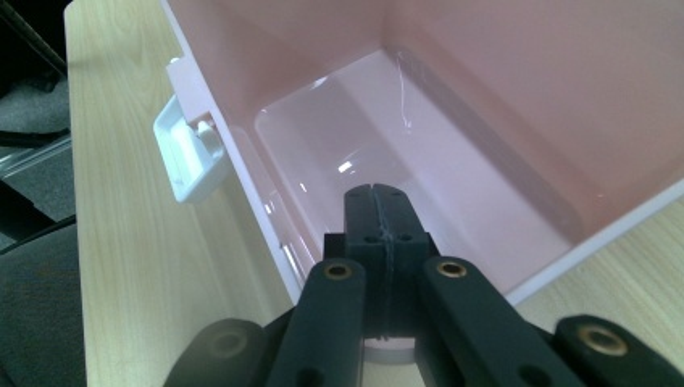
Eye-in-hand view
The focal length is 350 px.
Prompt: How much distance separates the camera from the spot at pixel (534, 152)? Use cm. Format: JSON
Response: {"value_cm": 22.3}

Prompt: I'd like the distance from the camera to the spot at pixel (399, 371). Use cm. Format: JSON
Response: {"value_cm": 18.4}

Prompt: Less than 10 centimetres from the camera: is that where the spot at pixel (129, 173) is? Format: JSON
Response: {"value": false}

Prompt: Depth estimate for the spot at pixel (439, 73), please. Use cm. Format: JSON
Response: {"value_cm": 26.3}

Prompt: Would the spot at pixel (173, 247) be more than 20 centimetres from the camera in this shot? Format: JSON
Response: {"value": true}

